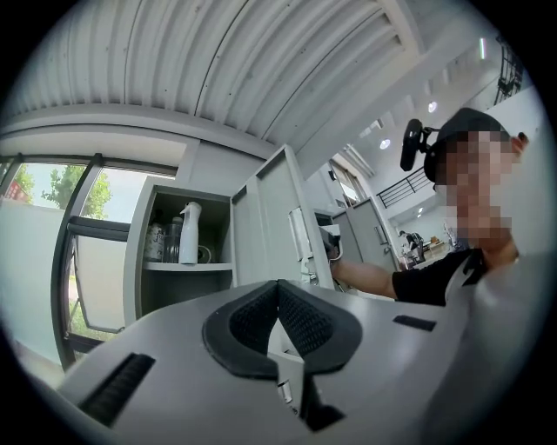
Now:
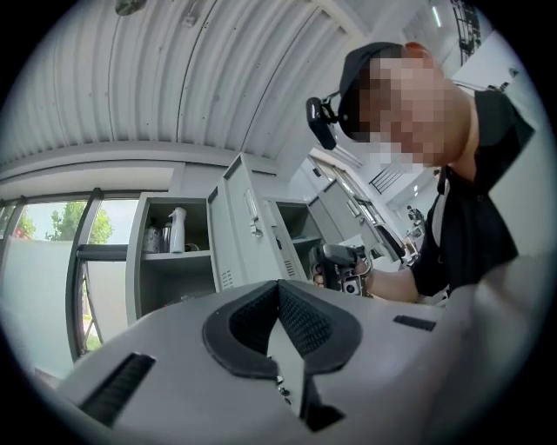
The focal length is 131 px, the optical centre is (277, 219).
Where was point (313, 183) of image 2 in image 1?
[328, 188]
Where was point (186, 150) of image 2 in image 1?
[204, 127]
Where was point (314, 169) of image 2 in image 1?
[330, 172]
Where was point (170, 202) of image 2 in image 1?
[182, 195]
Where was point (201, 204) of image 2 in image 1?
[221, 202]
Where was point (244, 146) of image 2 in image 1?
[267, 134]
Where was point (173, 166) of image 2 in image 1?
[186, 142]
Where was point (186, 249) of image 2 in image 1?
[199, 257]
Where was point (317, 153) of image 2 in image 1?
[336, 155]
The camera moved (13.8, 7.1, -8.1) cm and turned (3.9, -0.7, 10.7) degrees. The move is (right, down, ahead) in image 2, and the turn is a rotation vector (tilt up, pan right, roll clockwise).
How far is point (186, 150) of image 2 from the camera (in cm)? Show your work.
Same point in image 1: (204, 127)
Lens distortion: too large to triangulate
Estimated depth ≈ 107.5 cm
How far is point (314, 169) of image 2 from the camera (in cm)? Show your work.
Same point in image 1: (330, 172)
Lens distortion: small
Corrected for the turn = (330, 172) rotated by (-3.9, 0.7, -10.7) degrees = (322, 173)
Disparity in x = 322 - 314 = 8 px, too small to triangulate
Estimated depth ≈ 264.2 cm
